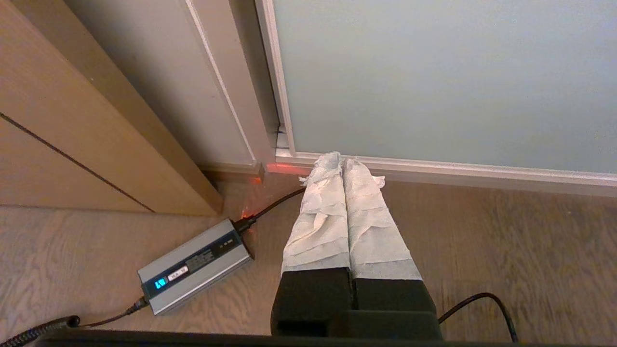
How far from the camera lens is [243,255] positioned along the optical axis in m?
0.645

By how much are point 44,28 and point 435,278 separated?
0.723 metres

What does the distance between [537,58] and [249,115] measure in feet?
1.419

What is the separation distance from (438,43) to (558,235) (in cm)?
57.9

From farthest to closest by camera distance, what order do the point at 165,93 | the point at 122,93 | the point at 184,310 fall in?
1. the point at 184,310
2. the point at 165,93
3. the point at 122,93

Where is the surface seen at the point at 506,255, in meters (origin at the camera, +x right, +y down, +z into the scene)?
(0.435, 0.171, 0.684)

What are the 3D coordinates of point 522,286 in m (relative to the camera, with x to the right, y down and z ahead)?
(0.454, 0.231, 0.658)

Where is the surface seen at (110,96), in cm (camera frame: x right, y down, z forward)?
(-21.3, -8.8, 33.7)

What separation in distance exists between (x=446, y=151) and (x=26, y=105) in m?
0.681

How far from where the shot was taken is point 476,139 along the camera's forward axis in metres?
0.603

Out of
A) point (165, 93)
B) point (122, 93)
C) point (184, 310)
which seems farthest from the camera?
point (184, 310)

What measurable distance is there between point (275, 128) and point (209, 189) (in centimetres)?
19.3

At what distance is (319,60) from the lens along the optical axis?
448 mm

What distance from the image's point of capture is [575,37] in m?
0.379

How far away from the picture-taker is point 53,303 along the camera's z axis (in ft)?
2.204

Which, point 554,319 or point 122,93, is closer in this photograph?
point 122,93

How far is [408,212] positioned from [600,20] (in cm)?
46.5

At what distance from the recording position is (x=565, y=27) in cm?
36.7

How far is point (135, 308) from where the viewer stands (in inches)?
25.38

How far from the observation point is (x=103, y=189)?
1.948 ft

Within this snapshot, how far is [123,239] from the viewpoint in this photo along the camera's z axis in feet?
2.359

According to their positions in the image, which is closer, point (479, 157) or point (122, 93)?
point (122, 93)

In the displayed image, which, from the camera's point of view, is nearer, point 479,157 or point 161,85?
point 161,85
